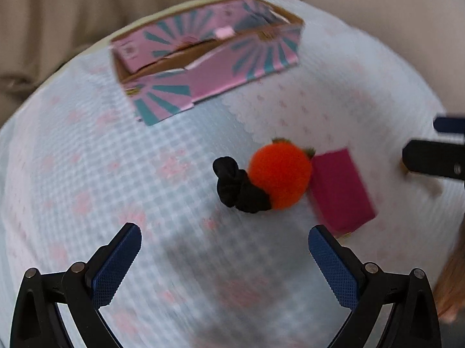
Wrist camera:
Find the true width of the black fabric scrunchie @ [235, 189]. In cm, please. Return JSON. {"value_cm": 3.9}
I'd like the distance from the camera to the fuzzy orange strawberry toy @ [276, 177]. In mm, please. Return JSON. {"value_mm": 199}
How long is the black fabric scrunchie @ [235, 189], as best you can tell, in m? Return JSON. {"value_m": 0.071}
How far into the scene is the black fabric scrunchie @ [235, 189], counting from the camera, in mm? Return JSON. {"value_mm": 209}
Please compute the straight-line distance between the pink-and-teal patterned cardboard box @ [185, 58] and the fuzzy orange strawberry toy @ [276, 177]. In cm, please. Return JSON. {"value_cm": 18.7}
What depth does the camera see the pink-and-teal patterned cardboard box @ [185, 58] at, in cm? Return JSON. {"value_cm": 22.7}
